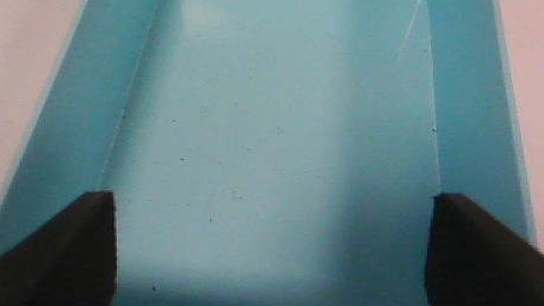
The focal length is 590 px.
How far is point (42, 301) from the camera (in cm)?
8.2
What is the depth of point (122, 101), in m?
0.398
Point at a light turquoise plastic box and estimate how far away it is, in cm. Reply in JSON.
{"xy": [282, 74], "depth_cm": 42.5}
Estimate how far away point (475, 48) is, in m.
0.359
